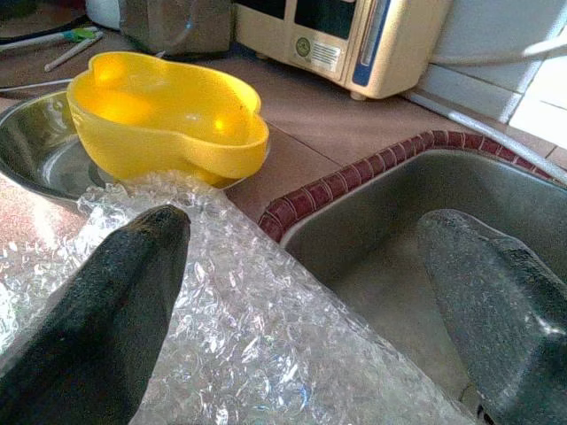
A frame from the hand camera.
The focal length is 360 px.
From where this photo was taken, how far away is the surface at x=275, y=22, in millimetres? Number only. 393
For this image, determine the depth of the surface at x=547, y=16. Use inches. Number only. 14
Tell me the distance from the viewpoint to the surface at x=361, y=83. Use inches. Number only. 14
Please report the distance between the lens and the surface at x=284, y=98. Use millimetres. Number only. 373
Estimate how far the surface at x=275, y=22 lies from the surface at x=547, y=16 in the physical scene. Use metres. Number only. 0.28
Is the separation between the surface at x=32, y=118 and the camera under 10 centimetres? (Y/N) N
